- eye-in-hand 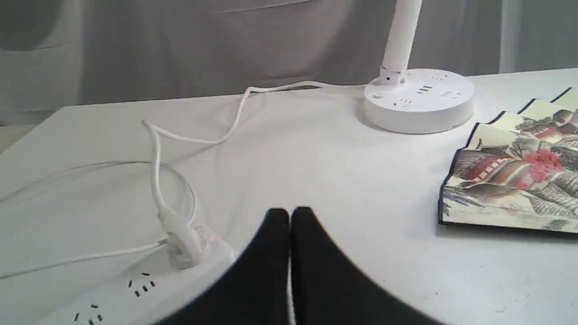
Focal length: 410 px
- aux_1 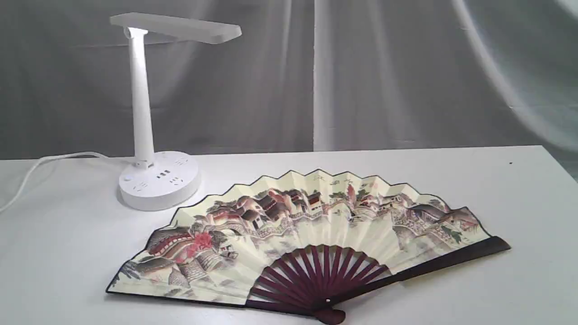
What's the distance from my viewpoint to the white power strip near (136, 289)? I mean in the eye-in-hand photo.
approximately 0.325 meters

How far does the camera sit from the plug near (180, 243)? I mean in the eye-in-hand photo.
approximately 0.337 meters

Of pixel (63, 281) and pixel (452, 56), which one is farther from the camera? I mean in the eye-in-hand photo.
pixel (452, 56)

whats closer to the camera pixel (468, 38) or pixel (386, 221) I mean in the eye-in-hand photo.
pixel (386, 221)

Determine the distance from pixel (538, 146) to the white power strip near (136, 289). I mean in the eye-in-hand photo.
approximately 0.421 meters

